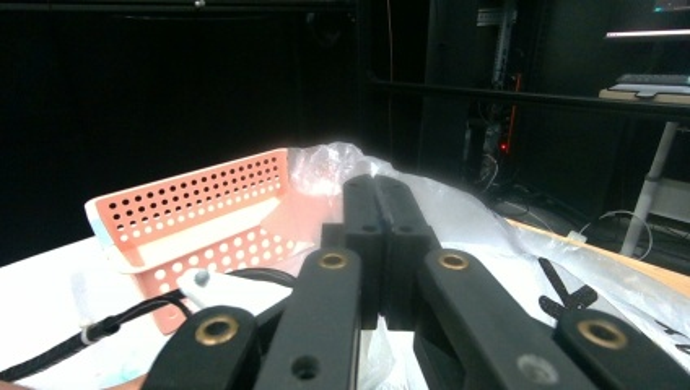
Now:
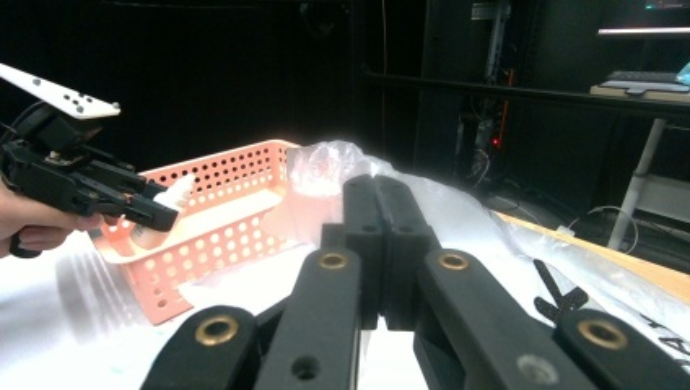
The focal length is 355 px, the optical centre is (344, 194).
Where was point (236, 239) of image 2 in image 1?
[245, 248]
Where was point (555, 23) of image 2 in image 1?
[562, 27]
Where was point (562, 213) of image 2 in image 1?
[573, 218]
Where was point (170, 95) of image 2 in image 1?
[179, 105]
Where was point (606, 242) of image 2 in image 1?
[619, 248]
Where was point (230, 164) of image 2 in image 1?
[238, 174]
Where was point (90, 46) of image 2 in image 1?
[102, 59]
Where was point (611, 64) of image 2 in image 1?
[620, 67]
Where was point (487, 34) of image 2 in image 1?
[493, 40]
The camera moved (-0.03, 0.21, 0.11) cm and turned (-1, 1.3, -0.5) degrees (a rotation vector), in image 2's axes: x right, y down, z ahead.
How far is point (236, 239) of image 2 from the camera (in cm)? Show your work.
In image 1: (245, 248)
Lens distortion: small
With the camera's turn undone = (245, 248) rotated by (1, -1.3, 0.5) degrees = (236, 241)
Shift in y = 241 - 239 = 2 px, too small to triangulate
Depth ~ 35.9 cm
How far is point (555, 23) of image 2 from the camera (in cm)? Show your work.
In image 1: (562, 27)
Lens distortion: small
With the camera's turn undone = (562, 27) rotated by (1, -1.3, 0.5) degrees = (554, 24)
Shift in x = 554 - 555 = -1 px, too small to triangulate
Depth ~ 167.1 cm
